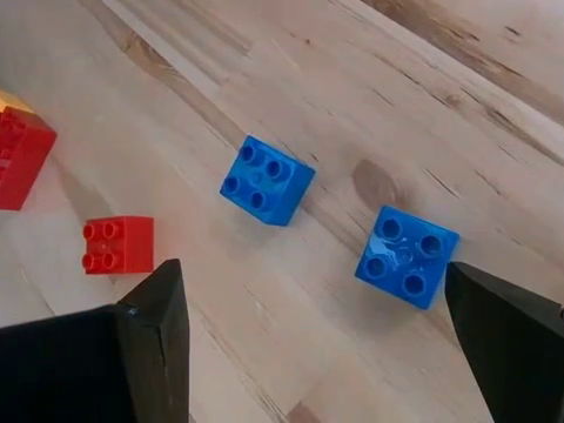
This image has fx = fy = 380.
Along the viewing direction, how far away is the spot at pixel (260, 373)?
[A] 37.6 cm
[B] 19.2 cm
B
Find the real distance, not the image one, between the spot at pixel (356, 121) and the spot at pixel (101, 123).
[A] 17.6 cm
[B] 33.6 cm
A
Please determine how far apart the spot at pixel (268, 150) and the spot at pixel (248, 173) are.
1.4 cm
Looking at this photo, would you say the spot at pixel (101, 123) is nearer to the camera than the spot at pixel (356, 121)?
[A] No
[B] Yes
A
Relative to the spot at pixel (268, 150), how far back does the spot at pixel (91, 205) sit?
[A] 2.1 cm
[B] 8.4 cm
[C] 3.4 cm
[D] 5.3 cm
B
Which is more close to camera, the spot at pixel (248, 173) or the spot at pixel (512, 374)?
[A] the spot at pixel (512, 374)
[B] the spot at pixel (248, 173)
A
Work out how far the spot at pixel (91, 205) is from the spot at pixel (260, 373).
[A] 15.7 cm
[B] 30.8 cm
A
